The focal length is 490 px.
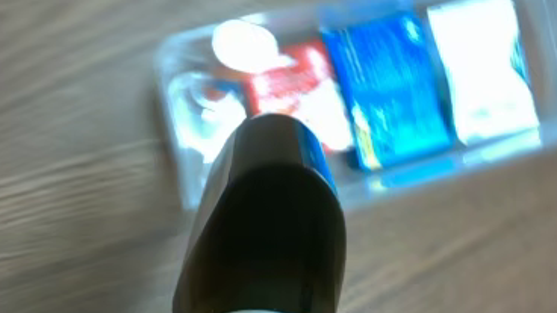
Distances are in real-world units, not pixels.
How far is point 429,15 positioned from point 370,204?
6.39 inches

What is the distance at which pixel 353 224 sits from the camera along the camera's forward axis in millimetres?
429

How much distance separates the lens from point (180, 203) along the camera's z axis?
0.39 metres

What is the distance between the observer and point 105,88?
1.240 ft

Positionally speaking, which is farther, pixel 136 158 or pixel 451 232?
pixel 451 232

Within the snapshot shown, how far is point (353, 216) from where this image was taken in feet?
1.41

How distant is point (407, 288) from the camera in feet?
1.45

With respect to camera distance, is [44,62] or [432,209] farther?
[432,209]

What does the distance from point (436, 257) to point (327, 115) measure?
17.4 centimetres

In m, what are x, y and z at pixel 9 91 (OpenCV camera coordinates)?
(-0.203, -0.049, 0.360)

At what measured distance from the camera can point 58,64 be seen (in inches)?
14.53

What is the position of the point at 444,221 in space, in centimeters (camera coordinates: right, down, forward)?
(14.9, 5.9, 45.2)

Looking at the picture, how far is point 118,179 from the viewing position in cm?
37.9

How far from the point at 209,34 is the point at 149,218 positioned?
0.513 ft

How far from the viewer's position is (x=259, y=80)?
374mm

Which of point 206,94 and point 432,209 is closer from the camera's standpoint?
point 206,94

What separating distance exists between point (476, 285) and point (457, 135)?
0.15 meters

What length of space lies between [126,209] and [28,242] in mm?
77

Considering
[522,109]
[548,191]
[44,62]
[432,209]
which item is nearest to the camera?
[44,62]

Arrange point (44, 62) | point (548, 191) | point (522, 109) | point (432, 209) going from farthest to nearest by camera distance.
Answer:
point (548, 191) > point (432, 209) > point (522, 109) > point (44, 62)

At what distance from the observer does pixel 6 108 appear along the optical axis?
359 mm

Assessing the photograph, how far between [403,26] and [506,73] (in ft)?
0.31

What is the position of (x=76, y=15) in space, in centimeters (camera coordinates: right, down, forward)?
(-15.6, -10.8, 37.3)
